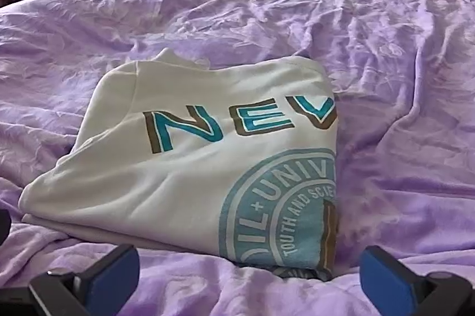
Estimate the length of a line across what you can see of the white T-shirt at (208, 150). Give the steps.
Real size ≈ 23.2 cm
Edge pixels: (79, 130), (334, 170)
Size in the image = sqrt((334 - 79)^2 + (170 - 130)^2) = 258 px
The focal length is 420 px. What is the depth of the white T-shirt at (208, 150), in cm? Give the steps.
Distance from the camera = focal length * real size / size in the image = 420 * 23.2 / 258 = 37.8 cm
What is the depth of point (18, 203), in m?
0.305
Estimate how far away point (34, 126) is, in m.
0.396
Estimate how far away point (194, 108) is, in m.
0.440
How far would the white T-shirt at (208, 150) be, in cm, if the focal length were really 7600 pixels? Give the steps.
Distance from the camera = focal length * real size / size in the image = 7600 * 23.2 / 258 = 683.4 cm
